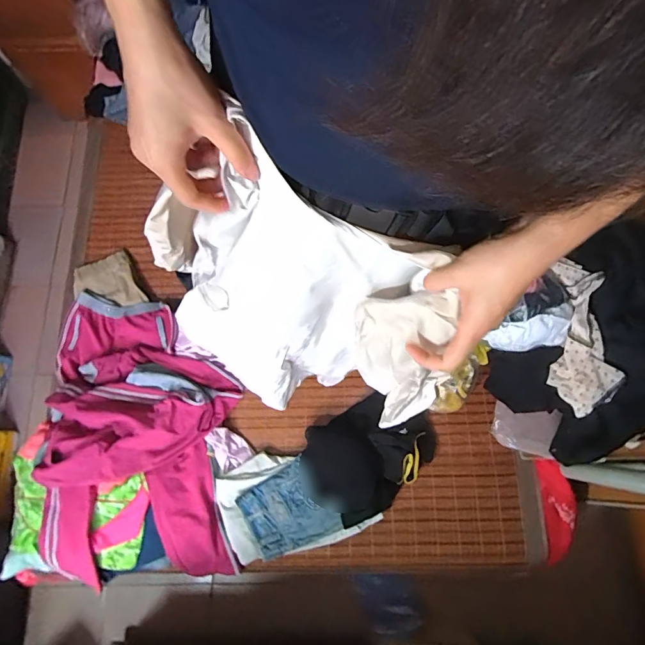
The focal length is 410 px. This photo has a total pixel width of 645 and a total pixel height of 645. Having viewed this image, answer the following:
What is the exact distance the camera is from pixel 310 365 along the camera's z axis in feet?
3.130

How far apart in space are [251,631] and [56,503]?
2.626ft

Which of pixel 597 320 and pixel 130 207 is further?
pixel 130 207

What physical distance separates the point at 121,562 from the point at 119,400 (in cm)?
41.3

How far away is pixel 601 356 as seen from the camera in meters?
1.053

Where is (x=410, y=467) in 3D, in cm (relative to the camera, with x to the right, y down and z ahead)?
(23.9, 39.4, 110.8)

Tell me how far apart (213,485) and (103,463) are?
29.1cm

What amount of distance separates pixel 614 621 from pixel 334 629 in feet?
3.076

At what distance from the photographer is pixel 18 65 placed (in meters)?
1.572

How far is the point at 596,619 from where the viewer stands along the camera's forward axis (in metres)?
1.403

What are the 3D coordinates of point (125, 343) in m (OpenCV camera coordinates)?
(-0.598, 0.065, 1.235)

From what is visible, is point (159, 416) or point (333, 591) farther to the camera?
point (333, 591)

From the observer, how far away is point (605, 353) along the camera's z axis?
1.051 metres

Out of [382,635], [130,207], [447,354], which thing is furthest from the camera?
[130,207]

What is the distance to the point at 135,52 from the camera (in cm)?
28.3

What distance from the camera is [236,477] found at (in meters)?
1.135

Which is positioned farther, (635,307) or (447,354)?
(635,307)

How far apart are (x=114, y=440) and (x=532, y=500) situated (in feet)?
3.746

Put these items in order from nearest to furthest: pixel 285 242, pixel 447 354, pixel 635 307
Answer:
pixel 447 354 < pixel 285 242 < pixel 635 307

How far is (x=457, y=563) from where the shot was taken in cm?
111.7

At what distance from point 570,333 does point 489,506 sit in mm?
522

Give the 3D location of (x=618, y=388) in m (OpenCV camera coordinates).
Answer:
(0.747, 0.165, 1.029)

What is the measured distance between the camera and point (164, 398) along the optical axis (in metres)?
1.142
